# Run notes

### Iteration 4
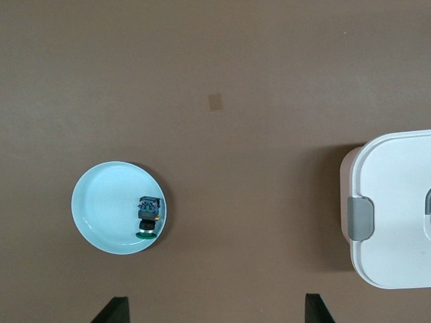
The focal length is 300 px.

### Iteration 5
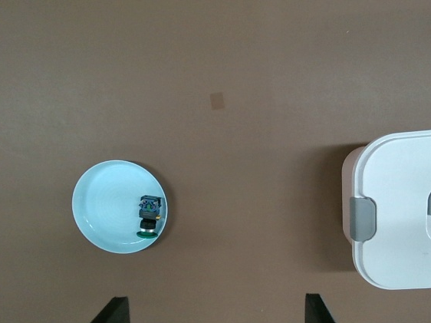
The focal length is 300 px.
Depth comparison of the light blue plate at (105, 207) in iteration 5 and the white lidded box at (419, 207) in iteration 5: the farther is the light blue plate.
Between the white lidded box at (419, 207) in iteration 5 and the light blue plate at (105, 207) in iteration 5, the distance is 54.6 centimeters.
